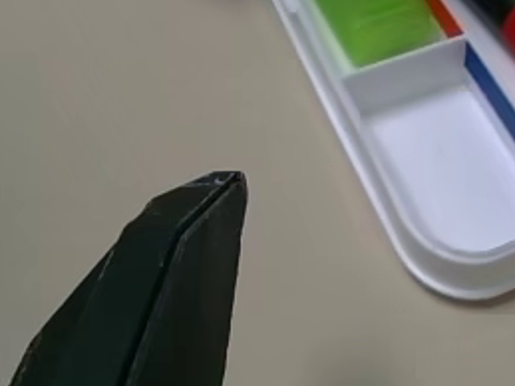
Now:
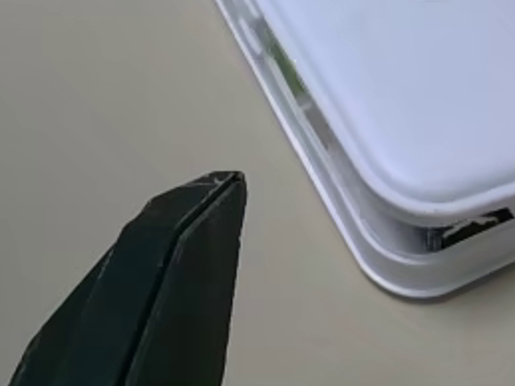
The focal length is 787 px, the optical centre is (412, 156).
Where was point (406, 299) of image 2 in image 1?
[443, 297]
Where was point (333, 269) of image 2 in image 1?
[367, 257]
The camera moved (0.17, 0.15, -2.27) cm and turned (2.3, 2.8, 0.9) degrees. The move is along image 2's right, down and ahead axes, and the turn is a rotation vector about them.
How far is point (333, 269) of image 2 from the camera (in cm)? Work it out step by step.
Match in image 1: (367, 257)
Lens distortion: small
Corrected for the turn = (367, 257) rotated by (-2.3, -2.8, -0.9) degrees = (330, 291)
Disparity in y = 291 − 269 = 22 px
Pixels from centre = 291 − 156 = 135 px
Depth = (focal length × move down − pixels from centre × move ahead) ÷ disparity = (787 × 0.15 − 135 × (-2.27)) ÷ 22 = (118.05 − (-306.45)) ÷ 22 = 424.5 ÷ 22 = 19.3 cm
